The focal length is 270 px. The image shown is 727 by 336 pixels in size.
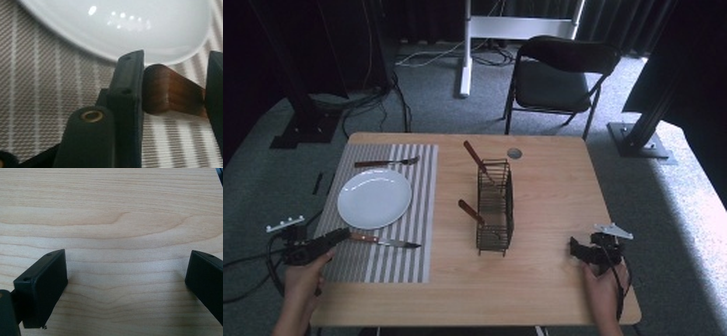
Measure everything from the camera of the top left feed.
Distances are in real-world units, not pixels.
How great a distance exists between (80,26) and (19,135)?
0.079 meters

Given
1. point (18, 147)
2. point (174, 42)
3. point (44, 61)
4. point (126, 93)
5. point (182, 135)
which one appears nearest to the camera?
point (126, 93)

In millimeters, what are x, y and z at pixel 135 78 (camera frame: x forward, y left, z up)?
(86, -8, 2)

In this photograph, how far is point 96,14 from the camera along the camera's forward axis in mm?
204

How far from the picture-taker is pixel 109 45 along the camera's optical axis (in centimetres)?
18.4

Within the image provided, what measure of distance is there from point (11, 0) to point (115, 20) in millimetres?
74

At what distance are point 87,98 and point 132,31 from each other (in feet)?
0.234

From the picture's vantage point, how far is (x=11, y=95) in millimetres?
155

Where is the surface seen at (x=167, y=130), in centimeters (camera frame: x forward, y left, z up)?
(19.1, -4.0, -3.3)

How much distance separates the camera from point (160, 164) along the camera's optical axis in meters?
0.177

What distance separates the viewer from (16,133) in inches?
5.85

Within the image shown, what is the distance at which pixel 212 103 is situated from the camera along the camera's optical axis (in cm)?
9.7

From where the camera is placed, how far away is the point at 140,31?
21.7cm

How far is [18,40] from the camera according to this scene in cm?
17.0

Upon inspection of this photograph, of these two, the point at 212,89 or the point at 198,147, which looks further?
the point at 198,147

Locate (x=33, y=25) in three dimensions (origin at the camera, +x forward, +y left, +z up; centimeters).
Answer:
(17.9, 4.9, 3.8)

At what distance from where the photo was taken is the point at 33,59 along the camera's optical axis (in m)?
0.170

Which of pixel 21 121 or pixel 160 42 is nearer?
pixel 21 121

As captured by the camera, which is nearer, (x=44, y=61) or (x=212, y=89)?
(x=212, y=89)

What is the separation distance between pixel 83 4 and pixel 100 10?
1.4cm

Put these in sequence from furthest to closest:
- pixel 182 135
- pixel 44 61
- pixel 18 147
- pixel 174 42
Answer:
pixel 174 42, pixel 182 135, pixel 44 61, pixel 18 147

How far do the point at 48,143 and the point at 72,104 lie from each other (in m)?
0.027

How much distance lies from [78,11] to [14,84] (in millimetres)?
71
